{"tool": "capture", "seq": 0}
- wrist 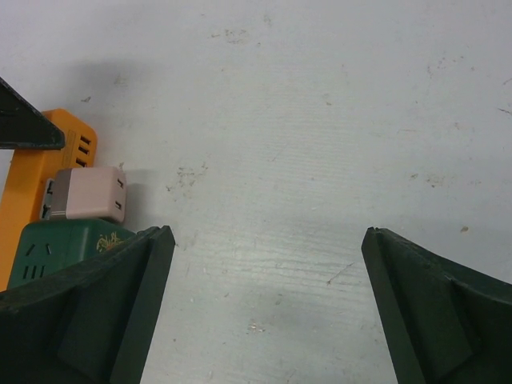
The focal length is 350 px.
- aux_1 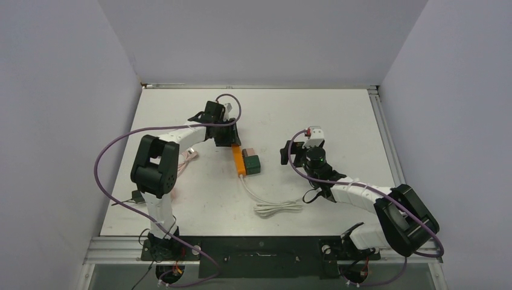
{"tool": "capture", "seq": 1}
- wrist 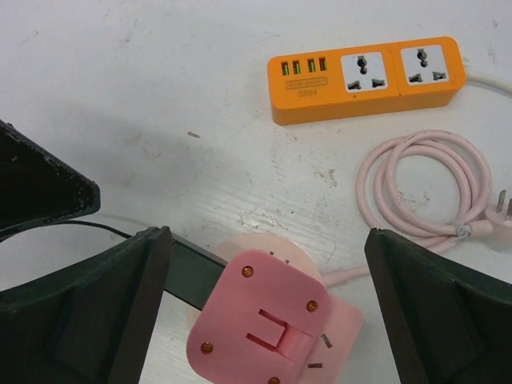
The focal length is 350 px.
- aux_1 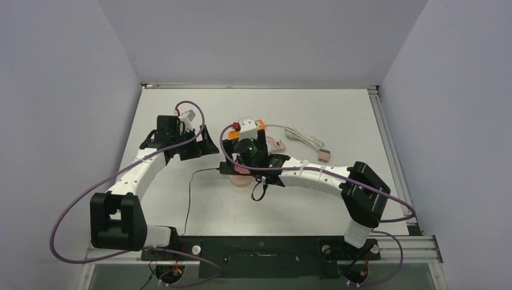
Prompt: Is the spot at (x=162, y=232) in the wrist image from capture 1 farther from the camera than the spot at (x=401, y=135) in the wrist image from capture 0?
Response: nope

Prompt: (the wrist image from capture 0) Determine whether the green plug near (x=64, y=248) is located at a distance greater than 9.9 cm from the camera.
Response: yep

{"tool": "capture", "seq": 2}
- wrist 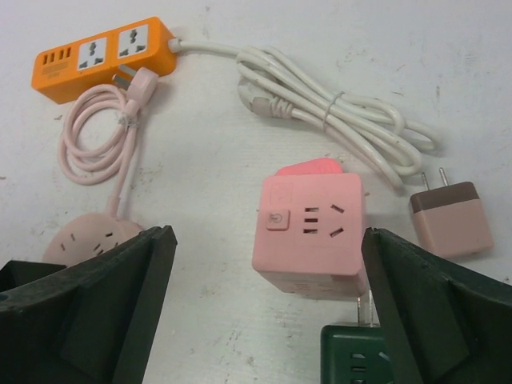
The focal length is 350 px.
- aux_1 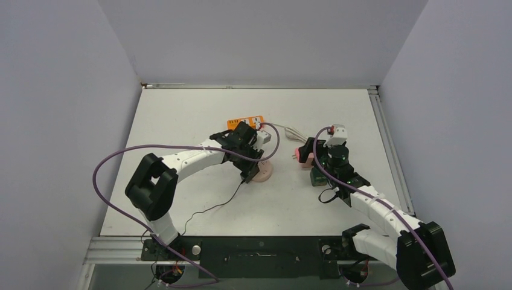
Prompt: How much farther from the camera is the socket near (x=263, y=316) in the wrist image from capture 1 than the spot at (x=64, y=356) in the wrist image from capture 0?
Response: 9.0 cm

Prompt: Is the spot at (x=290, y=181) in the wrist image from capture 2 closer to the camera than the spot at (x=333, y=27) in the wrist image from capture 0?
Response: yep

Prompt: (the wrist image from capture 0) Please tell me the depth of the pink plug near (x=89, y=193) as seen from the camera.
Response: 25.6 cm

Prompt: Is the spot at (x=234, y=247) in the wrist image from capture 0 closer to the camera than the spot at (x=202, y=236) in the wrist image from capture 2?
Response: yep

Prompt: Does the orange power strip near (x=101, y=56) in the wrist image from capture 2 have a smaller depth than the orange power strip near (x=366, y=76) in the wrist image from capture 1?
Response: nope

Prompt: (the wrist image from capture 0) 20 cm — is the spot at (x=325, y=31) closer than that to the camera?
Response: nope

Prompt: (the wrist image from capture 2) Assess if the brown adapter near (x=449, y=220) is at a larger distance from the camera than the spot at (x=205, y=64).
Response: nope

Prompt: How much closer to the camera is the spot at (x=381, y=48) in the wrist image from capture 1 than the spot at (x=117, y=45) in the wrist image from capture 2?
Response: 8.1 cm

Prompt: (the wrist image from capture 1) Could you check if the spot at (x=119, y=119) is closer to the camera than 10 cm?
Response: nope

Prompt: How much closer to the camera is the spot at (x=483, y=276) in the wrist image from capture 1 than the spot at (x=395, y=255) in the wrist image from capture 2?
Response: 2.6 cm

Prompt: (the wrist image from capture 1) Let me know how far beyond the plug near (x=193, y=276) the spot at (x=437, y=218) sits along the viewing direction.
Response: 6.2 cm

